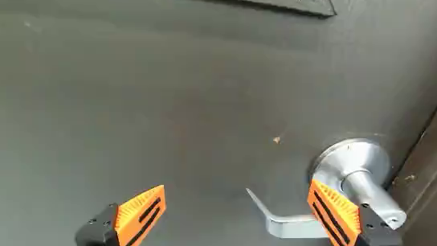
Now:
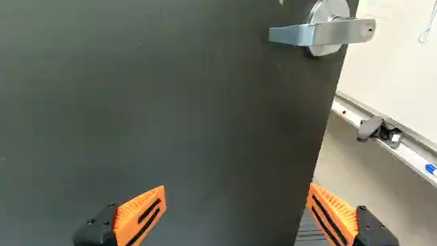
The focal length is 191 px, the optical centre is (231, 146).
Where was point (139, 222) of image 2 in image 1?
on the gripper
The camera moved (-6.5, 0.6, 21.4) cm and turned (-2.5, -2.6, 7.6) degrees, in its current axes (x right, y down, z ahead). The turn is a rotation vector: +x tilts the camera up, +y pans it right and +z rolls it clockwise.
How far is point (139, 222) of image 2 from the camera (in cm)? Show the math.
In image 1: it moves with the camera, so can't triangulate
Depth by eye ≈ 14.4 cm
